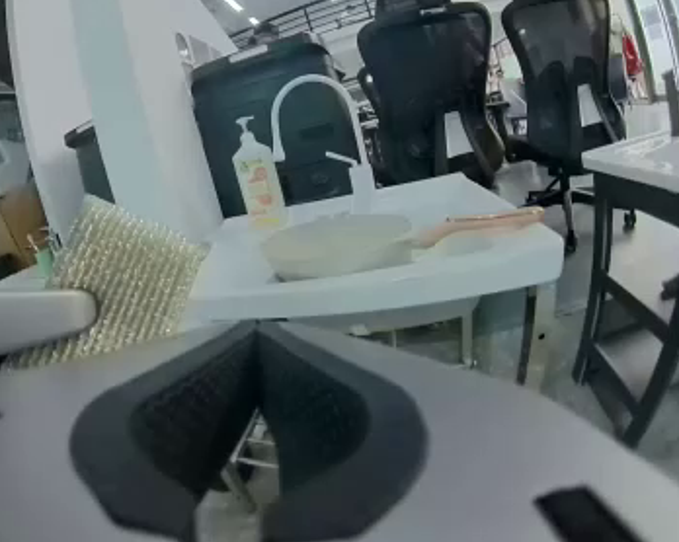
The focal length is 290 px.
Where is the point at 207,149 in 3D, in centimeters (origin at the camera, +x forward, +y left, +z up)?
(86.5, 44.1, 40.1)

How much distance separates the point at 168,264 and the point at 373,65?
100.1 centimetres

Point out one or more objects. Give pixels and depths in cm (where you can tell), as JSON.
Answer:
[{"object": "pan", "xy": [338, 248]}, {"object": "scrubber", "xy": [118, 281], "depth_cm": 14.6}]

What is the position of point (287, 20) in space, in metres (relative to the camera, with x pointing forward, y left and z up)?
(4.260, 0.778, 4.757)

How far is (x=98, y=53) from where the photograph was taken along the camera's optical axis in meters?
0.462

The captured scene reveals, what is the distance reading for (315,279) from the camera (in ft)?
1.488

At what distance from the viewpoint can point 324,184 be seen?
3.122 feet

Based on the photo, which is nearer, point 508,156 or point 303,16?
point 508,156

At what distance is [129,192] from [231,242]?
324mm

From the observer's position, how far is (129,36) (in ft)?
1.490

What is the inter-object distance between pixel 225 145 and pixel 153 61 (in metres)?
0.364

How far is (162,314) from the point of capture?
0.165 m

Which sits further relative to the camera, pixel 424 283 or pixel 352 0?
pixel 352 0

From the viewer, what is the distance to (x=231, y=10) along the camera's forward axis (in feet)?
12.791

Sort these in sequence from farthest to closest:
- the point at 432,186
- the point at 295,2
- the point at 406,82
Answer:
1. the point at 295,2
2. the point at 406,82
3. the point at 432,186

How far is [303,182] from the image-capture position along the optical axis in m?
0.940

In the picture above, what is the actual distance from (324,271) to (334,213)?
1.137 ft

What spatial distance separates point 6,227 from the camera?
833 millimetres
